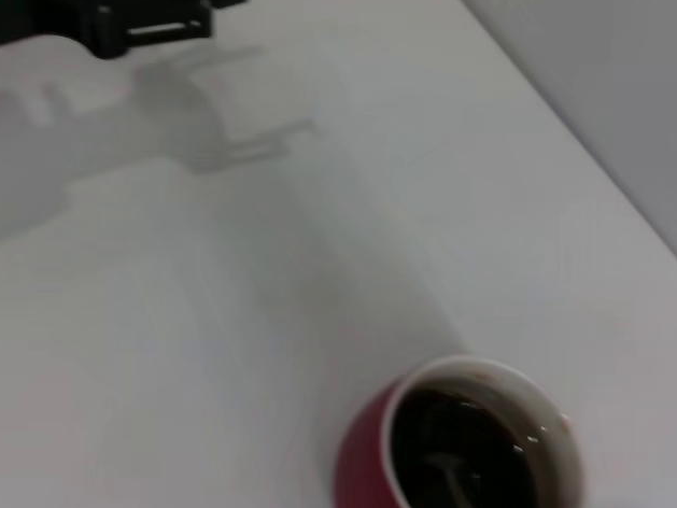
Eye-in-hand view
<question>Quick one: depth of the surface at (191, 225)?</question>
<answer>Approximately 36.2 centimeters</answer>
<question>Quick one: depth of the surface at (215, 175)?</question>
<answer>Approximately 38.2 centimeters</answer>
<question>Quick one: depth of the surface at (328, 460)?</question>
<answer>Approximately 31.0 centimeters</answer>
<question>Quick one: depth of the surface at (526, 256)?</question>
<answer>Approximately 39.3 centimeters</answer>
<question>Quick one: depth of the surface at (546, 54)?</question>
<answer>Approximately 45.3 centimeters</answer>
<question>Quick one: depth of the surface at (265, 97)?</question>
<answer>Approximately 42.0 centimeters</answer>
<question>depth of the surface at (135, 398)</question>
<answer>Approximately 30.9 centimeters</answer>
